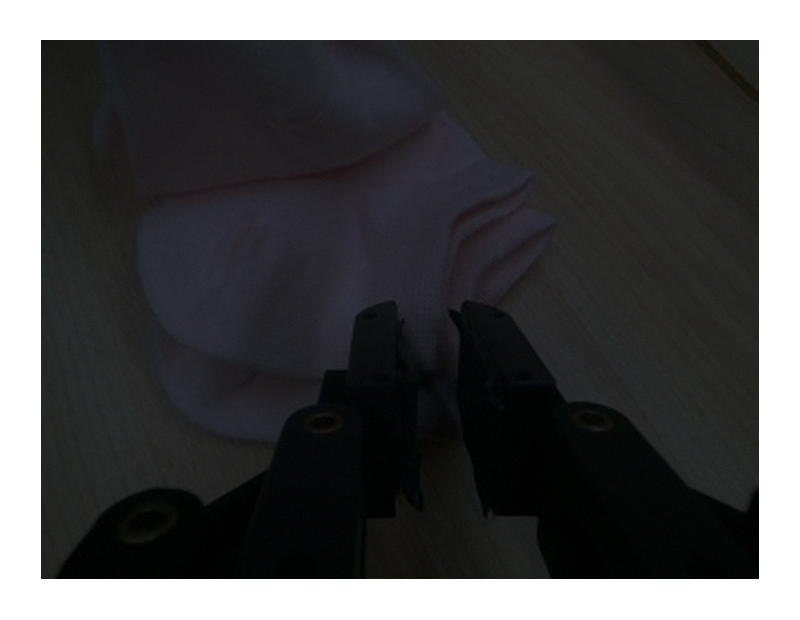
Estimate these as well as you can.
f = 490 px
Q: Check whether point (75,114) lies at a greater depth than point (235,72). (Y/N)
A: Y
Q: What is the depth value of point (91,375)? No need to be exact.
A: Roughly 108 mm.
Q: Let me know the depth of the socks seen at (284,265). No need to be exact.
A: Estimated at 94 mm.
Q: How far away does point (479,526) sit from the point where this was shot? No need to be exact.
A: 104 mm, roughly.
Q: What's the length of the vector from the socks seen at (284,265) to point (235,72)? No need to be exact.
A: Estimated: 37 mm.
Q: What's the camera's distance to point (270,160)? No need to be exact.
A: Somewhere near 104 mm.
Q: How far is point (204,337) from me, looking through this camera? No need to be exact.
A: 88 mm from the camera.
